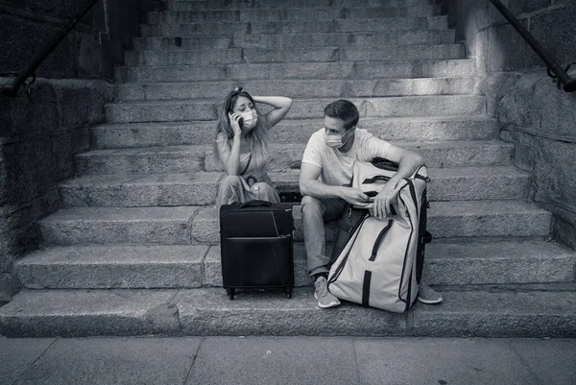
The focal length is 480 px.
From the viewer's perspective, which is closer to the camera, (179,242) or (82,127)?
(179,242)

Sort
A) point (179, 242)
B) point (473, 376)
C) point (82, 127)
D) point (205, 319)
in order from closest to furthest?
point (473, 376)
point (205, 319)
point (179, 242)
point (82, 127)

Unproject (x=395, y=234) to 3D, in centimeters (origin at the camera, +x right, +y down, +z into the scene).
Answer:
(63, 25, 279)

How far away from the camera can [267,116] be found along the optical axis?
369 cm

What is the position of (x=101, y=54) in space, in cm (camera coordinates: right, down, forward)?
(-188, -139, 482)

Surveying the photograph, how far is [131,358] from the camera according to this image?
9.25 ft

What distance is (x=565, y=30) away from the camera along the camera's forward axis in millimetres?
3295

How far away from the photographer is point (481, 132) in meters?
4.36

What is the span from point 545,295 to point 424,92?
8.23ft

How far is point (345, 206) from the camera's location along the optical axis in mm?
3252

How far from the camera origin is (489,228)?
3.54m

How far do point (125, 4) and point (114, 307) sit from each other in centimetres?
383

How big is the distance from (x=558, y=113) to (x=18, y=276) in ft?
13.0

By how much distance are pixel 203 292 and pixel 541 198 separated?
8.57ft

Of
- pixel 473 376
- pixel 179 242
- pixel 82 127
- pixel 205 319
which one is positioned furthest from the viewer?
pixel 82 127

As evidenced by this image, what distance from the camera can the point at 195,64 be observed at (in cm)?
541

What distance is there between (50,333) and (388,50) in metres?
4.30

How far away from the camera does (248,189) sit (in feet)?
10.9

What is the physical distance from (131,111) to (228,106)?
1.76 metres

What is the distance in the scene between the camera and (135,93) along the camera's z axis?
4984mm

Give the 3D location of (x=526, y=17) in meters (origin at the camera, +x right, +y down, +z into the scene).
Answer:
(1.91, -1.40, 3.83)

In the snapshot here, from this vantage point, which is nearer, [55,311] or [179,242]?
[55,311]

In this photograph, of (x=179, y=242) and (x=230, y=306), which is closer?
(x=230, y=306)
